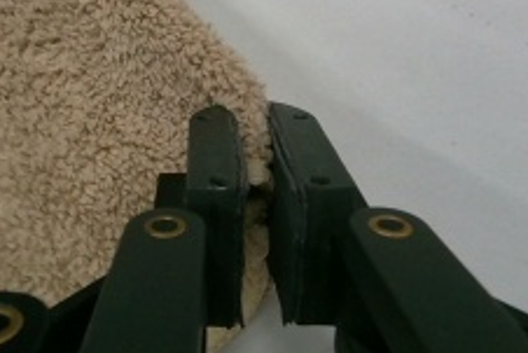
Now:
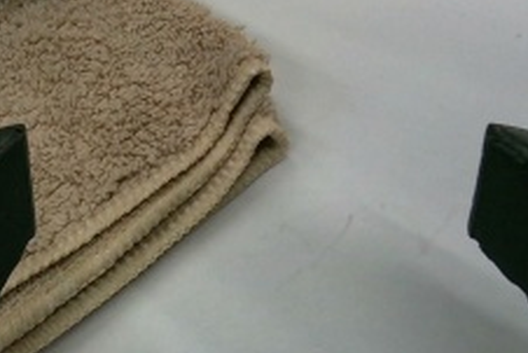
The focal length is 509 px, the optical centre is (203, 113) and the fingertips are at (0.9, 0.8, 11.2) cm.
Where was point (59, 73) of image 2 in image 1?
[35, 123]
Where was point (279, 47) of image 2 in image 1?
[319, 89]
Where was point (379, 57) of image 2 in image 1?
[452, 113]
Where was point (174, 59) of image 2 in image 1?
[178, 113]
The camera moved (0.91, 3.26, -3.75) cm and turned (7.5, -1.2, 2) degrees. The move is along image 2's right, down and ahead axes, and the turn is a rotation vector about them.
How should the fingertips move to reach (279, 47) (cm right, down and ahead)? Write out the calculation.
Match in image 1: (319, 89)
Lens distortion: small
With the camera's turn undone = (319, 89) rotated by (-7.5, 1.2, -2) degrees = (331, 152)
Shift in y = 152 - 47 = 105 px
Pixels from centre = 152 - 113 = 39 px
Depth = (focal length · move down - pixels from centre · move ahead) / shift = (509 · 3.26 - 39 · (-3.75)) / 105 = (1659.34 - (-146.25)) / 105 = 1805.59 / 105 = 17.2 cm
Right of the camera = (x - centre x) · depth / focal length = (279 - 203) · 17.2 / 509 = 2.6 cm
Down from the camera = (y - centre y) · depth / focal length = (47 - 113) · 17.2 / 509 = -2.2 cm
From the fingertips = (right, down, depth) - fingertips = (2.6, -2.2, 17.2) - (0.9, 0.8, 11.2) = (1.7, -3.0, 6.0) cm
Between the fingers? no
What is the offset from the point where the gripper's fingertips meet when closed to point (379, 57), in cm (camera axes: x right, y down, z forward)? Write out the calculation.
Match in image 1: (452, 113)
Lens distortion: small
With the camera's turn undone = (452, 113) rotated by (-7.5, 1.2, -2) degrees = (468, 171)
Shift in y = 171 - 57 = 114 px
Pixels from centre = 171 - 113 = 58 px
Depth = (focal length · move down - pixels from centre · move ahead) / shift = (509 · 3.26 - 58 · (-3.75)) / 114 = (1659.34 - (-217.5)) / 114 = 1876.84 / 114 = 16.5 cm
Right of the camera = (x - centre x) · depth / focal length = (379 - 203) · 16.5 / 509 = 5.7 cm
Down from the camera = (y - centre y) · depth / focal length = (57 - 113) · 16.5 / 509 = -1.8 cm
From the fingertips = (right, down, depth) - fingertips = (5.7, -1.8, 16.5) - (0.9, 0.8, 11.2) = (4.8, -2.6, 5.3) cm
Between the fingers? no
